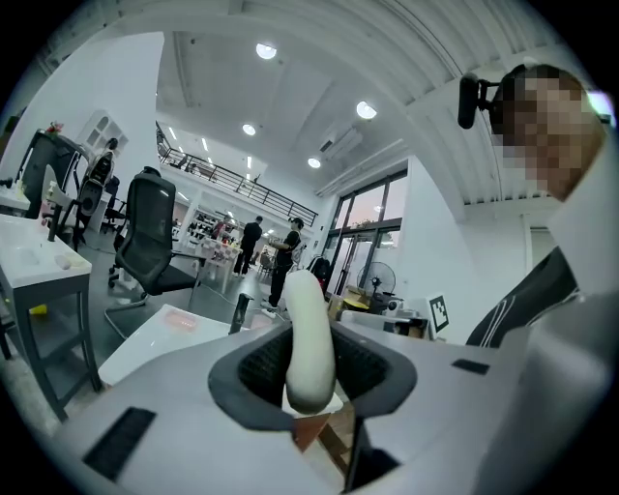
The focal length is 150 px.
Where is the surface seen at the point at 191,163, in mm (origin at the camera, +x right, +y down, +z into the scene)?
(-5415, -3932, 5099)

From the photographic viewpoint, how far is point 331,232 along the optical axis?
628.5cm

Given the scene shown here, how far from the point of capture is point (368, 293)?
308.3 centimetres

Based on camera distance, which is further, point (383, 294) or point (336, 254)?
point (336, 254)

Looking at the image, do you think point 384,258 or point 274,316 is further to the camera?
point 384,258

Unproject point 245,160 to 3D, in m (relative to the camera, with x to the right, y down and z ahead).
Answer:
(-3.199, -4.442, 6.295)

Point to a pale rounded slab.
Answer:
(309,337)

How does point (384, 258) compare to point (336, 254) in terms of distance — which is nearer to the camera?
point (384, 258)

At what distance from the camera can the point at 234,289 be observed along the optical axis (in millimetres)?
2768

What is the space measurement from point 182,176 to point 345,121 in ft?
21.616

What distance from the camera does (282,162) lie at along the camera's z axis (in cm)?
630.7

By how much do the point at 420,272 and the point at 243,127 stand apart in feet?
23.830

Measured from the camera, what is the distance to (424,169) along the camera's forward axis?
2789mm

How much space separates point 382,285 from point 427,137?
265.1 centimetres

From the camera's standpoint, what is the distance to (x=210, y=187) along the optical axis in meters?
5.159

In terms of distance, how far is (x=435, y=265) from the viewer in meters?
2.099

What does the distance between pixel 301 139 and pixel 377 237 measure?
15.461 ft

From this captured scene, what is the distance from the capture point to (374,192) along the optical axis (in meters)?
4.756
